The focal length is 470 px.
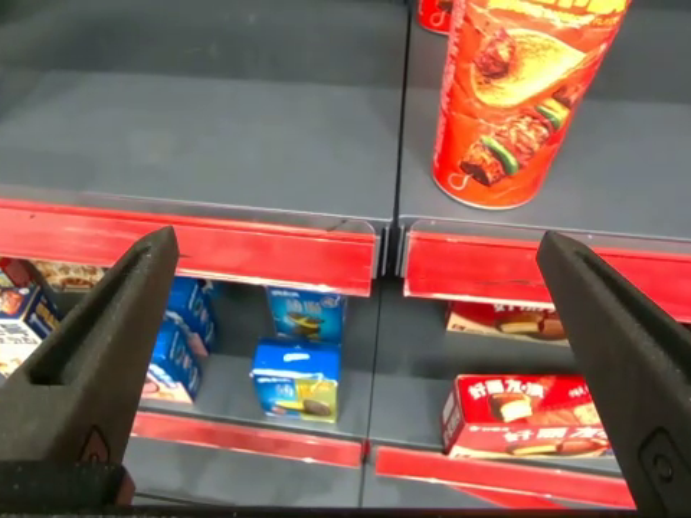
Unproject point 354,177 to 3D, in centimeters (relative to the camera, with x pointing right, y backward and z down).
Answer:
(0.5, -29.0, -5.0)

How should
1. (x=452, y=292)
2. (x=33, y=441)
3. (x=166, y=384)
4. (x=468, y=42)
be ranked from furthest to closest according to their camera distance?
(x=166, y=384)
(x=452, y=292)
(x=468, y=42)
(x=33, y=441)

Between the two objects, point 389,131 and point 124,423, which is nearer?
point 124,423

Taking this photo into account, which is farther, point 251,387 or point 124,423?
point 251,387

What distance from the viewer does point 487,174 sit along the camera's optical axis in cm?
24.8

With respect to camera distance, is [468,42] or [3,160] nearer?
[468,42]

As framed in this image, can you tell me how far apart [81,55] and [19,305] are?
34.6 centimetres

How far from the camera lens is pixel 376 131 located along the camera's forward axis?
31.6 cm

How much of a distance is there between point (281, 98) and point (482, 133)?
169 mm

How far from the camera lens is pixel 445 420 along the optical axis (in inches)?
20.90

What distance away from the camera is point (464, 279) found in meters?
0.270

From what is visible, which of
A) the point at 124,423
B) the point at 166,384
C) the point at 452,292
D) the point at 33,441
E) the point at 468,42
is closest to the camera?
the point at 33,441

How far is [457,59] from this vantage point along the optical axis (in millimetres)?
216

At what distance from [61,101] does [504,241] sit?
334 mm

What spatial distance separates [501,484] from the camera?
0.530 m

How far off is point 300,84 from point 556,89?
201 millimetres

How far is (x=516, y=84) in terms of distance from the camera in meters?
0.207

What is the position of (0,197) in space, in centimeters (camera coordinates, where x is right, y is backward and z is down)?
(-22.2, -29.2, -3.9)

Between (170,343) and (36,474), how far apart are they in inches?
19.02

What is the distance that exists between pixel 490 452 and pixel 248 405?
28.2 centimetres

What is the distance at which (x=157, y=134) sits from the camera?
12.65 inches

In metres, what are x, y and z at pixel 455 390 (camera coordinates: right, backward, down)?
(0.114, -0.495, 0.137)

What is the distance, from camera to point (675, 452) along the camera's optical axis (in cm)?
7.6
